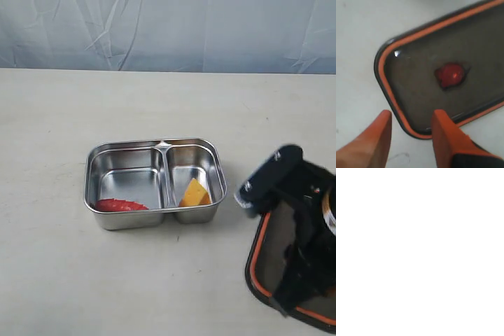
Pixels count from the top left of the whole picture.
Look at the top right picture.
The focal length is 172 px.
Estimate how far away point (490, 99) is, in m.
0.25
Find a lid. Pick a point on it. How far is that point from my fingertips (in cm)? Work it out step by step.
Where the fingertips would meet: pixel (413, 122), depth ≈ 12.0 cm
Lid: pixel (485, 49), depth ≈ 23.6 cm
Ahead = object depth - fingertip depth = 23.6 - 12.0 = 11.6 cm
Right of the fingertips ≈ 9.6 cm
Down from the fingertips ≈ -6.9 cm
Straight-line distance = √(ahead² + right² + down²) = √(11.6² + 9.6² + (-6.9)²) = 16.6 cm
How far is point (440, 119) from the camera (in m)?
0.10
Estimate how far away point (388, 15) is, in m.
0.21
